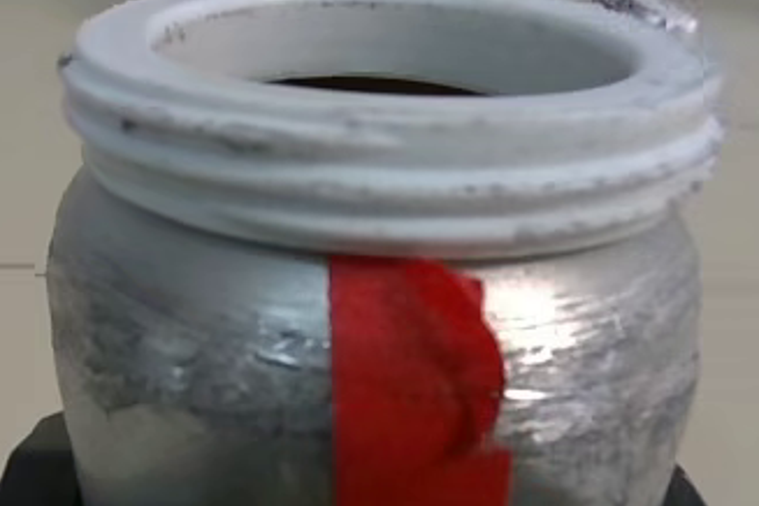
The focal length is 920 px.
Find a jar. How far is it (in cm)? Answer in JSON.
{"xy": [235, 203], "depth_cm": 5.4}
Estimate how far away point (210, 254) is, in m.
0.056
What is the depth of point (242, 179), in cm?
5.2
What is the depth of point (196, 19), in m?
0.069
